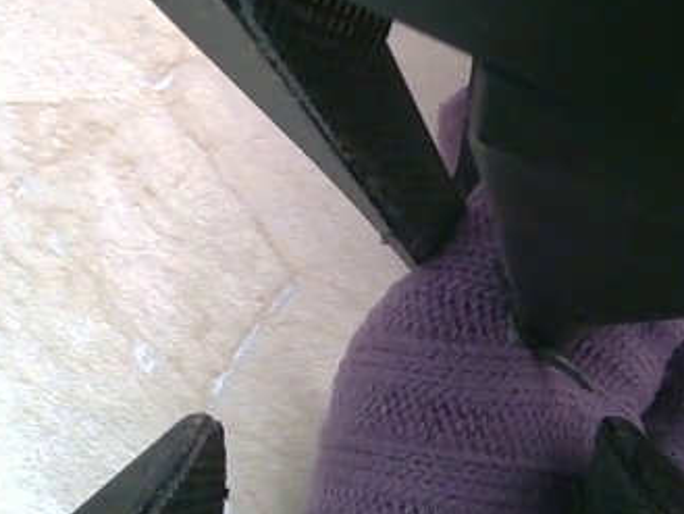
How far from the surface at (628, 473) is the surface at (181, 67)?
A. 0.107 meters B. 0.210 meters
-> A
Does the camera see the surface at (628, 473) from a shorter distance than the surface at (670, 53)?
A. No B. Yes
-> A
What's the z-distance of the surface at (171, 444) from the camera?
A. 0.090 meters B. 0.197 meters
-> A
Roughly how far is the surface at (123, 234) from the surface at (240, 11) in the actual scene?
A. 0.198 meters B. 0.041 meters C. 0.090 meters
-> C
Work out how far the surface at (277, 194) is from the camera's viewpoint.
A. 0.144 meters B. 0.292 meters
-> A
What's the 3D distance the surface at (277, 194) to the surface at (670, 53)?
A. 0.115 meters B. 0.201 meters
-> A
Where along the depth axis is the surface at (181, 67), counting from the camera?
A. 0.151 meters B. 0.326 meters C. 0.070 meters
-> A
